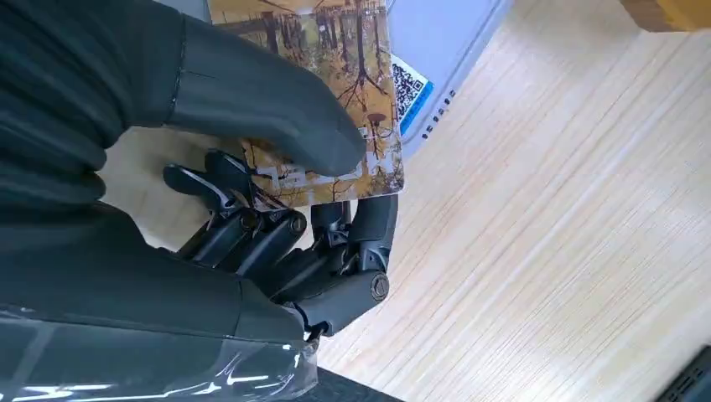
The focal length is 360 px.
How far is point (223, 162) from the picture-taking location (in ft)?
0.484

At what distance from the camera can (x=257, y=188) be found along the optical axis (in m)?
0.134

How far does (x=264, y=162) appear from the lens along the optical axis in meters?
0.131

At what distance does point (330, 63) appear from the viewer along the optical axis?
12.4cm

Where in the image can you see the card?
[362, 63]

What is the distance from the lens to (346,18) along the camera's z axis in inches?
4.72

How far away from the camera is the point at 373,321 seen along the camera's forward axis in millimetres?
243
